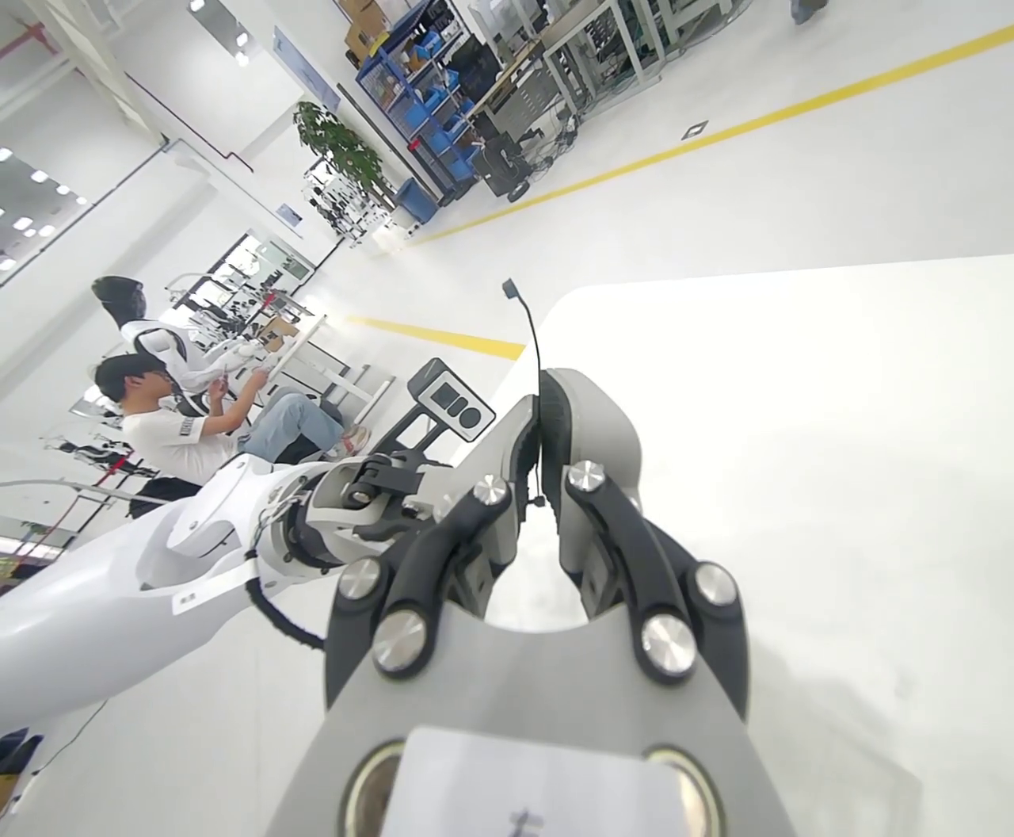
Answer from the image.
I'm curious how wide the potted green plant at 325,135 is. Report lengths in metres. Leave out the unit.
0.514
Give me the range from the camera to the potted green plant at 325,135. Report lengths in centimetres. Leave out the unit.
434.9
